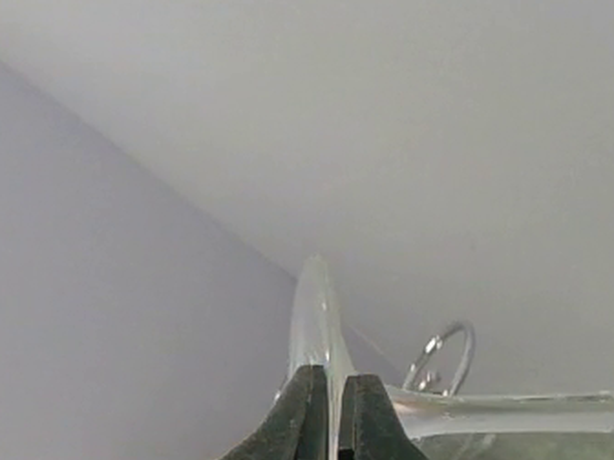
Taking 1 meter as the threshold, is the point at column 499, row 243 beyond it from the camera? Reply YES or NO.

NO

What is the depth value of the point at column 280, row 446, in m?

0.099

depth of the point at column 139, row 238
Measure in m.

0.808

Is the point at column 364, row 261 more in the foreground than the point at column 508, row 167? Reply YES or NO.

NO

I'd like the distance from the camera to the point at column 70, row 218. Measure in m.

0.778

